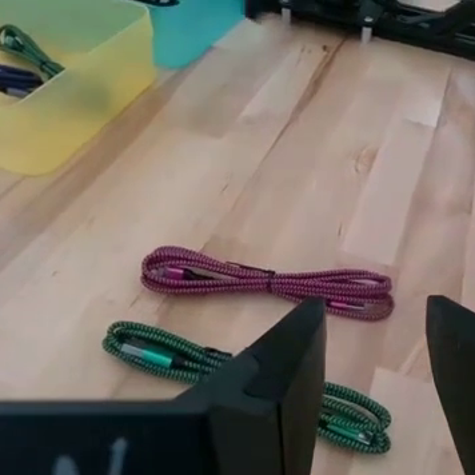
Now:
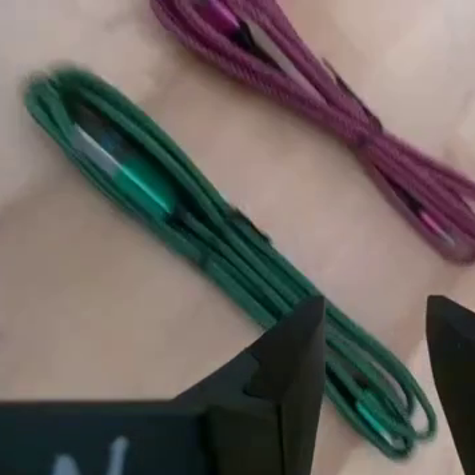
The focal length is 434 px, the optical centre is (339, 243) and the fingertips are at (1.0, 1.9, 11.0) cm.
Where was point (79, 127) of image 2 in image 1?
[125, 344]
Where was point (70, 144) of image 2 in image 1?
[122, 353]
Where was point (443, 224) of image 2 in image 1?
[348, 301]
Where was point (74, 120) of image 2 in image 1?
[122, 342]
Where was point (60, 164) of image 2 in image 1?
[124, 368]
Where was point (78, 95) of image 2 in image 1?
[123, 333]
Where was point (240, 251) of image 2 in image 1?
[217, 366]
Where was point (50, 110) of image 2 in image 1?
[112, 344]
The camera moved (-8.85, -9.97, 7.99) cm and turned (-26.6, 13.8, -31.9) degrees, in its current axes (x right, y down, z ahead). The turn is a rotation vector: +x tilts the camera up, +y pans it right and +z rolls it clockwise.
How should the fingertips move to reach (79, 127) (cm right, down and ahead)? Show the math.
Match in image 1: (125, 344)
Lens distortion: small
With the camera's turn undone = (125, 344) rotated by (26.6, -13.8, 31.9) degrees = (-10, -51)
Disparity in y = -51 − 127 = -178 px
Pixels from centre = -51 − 243 = -294 px
Depth = (focal length × move down − pixels from centre × move ahead) ÷ disparity = (434 × (-9.97) − (-294) × 7.99) ÷ (-178) = (-4326.98 − (-2349.06)) ÷ (-178) = -1977.92 ÷ (-178) = 11.1 cm
Right of the camera = (x − centre x) × depth ÷ focal length = (79 − 339) × 11.1 ÷ 434 = -6.6 cm
Down from the camera = (y − centre y) × depth ÷ focal length = (127 − 243) × 11.1 ÷ 434 = -3.0 cm
Offset = (right, down, depth) − fingertips = (-6.6, -3.0, 11.1) − (1.0, 1.9, 11.0) = (-7.6, -4.9, 0.1) cm
Between the fingers? no
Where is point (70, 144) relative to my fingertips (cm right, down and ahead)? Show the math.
Match in image 1: (122, 353)
Lens distortion: small
With the camera's turn undone = (122, 353) rotated by (26.6, -13.8, 31.9) degrees = (-18, -43)
Disparity in y = -43 − 144 = -187 px
Pixels from centre = -43 − 243 = -286 px
Depth = (focal length × move down − pixels from centre × move ahead) ÷ disparity = (434 × (-9.97) − (-286) × 7.99) ÷ (-187) = (-4326.98 − (-2285.14)) ÷ (-187) = -2041.84 ÷ (-187) = 10.9 cm
Right of the camera = (x − centre x) × depth ÷ focal length = (70 − 339) × 10.9 ÷ 434 = -6.8 cm
Down from the camera = (y − centre y) × depth ÷ focal length = (144 − 243) × 10.9 ÷ 434 = -2.5 cm
Offset = (right, down, depth) − fingertips = (-6.8, -2.5, 10.9) − (1.0, 1.9, 11.0) = (-7.8, -4.4, -0.1) cm
Between the fingers? no
